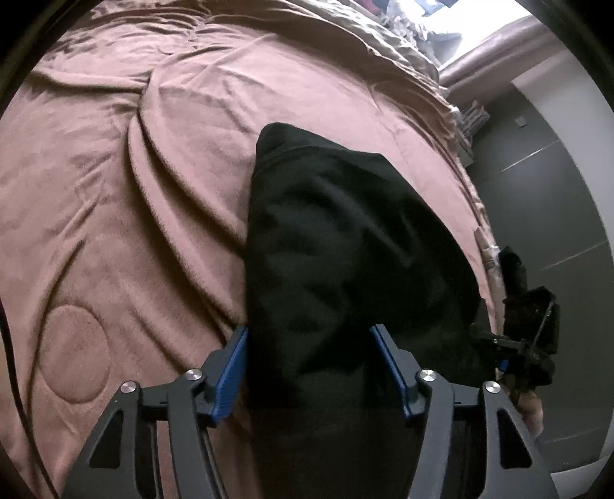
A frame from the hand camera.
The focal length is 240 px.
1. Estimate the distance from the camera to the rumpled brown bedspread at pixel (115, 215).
approximately 10.5 cm
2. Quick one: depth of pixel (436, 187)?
approximately 38.2 cm
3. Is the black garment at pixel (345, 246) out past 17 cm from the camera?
no
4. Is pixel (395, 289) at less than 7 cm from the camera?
no
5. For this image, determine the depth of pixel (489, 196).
approximately 116.6 cm
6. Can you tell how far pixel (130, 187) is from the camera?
approximately 11.4 cm
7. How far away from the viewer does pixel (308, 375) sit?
approximately 10.0 cm
